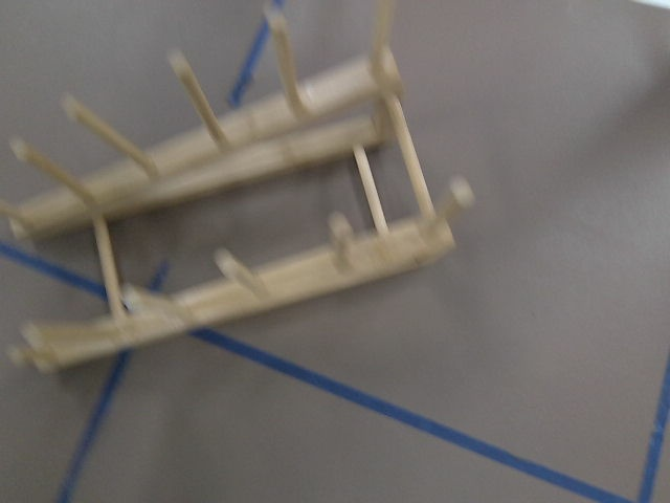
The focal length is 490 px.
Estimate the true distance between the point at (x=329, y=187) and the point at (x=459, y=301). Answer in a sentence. That's roughly 0.137 metres.
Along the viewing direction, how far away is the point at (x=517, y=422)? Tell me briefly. Estimated at 0.363 metres.
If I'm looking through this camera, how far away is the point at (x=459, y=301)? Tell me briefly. Roughly 0.379 metres from the viewpoint.
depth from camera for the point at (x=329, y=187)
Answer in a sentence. The depth is 0.394 metres.
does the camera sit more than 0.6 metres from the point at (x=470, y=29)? no
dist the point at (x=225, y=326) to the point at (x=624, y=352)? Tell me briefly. Best guess: 0.307 metres.
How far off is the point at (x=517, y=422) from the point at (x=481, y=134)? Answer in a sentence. The distance is about 0.229 metres.
